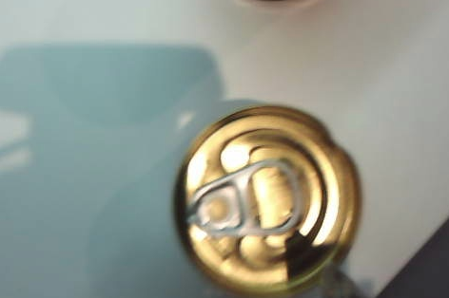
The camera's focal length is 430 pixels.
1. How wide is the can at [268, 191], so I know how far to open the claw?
2.1 inches.
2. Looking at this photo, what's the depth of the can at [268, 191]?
4.9 inches.
